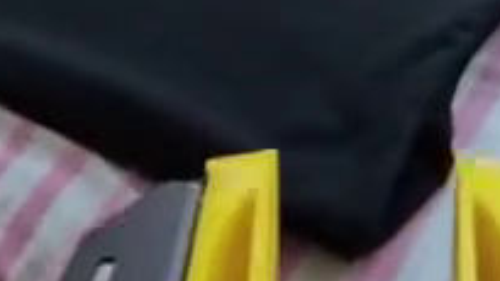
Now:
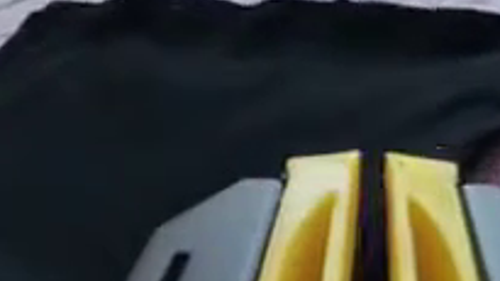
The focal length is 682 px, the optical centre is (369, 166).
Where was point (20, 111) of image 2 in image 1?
out of view
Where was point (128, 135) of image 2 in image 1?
out of view
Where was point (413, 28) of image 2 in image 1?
out of view
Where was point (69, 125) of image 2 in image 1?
out of view
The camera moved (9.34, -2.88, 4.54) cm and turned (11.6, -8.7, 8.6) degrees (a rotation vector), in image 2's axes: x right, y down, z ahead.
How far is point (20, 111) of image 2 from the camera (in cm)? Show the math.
Match in image 1: out of view, so can't triangulate
Estimated depth ~ 65.5 cm
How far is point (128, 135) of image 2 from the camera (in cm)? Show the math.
Match in image 1: out of view, so can't triangulate
Estimated depth ~ 55.9 cm
